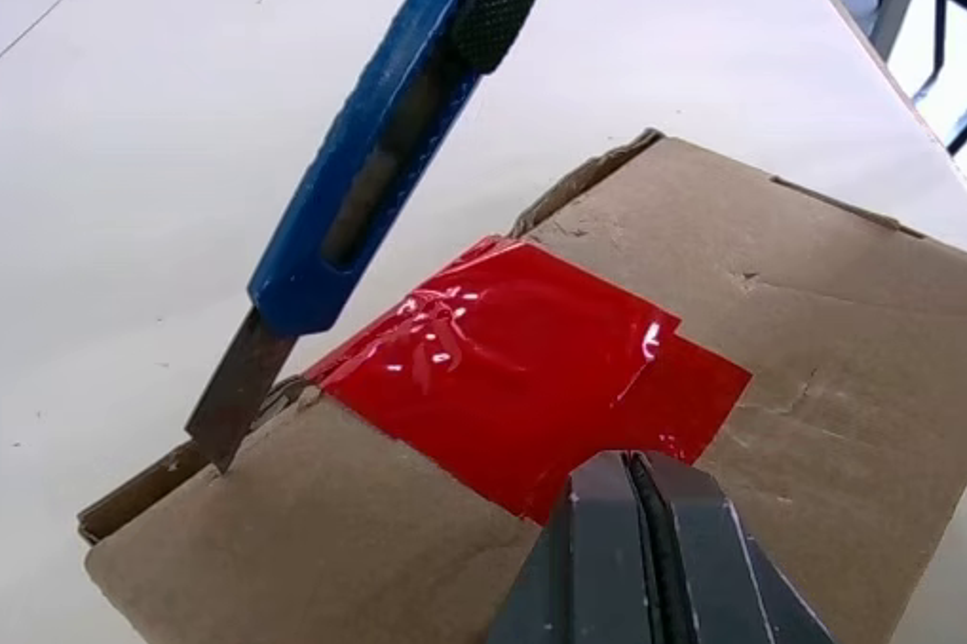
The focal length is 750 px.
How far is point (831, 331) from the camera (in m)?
0.134
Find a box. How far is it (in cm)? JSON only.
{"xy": [320, 587], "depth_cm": 9.6}
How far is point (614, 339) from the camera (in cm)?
12.8
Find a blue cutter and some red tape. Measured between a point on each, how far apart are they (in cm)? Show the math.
Blue cutter: pixel (458, 21), depth ≈ 8.9 cm
Red tape: pixel (517, 367), depth ≈ 12.3 cm
Gap in the image plane ≈ 3.9 cm
Depth gap = 12.3 - 8.9 = 3.4 cm
Distance = sqrt(gap in the image plane^2 + depth gap^2) = sqrt(3.9^2 + 3.4^2) = 5.2 cm
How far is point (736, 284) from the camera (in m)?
0.142
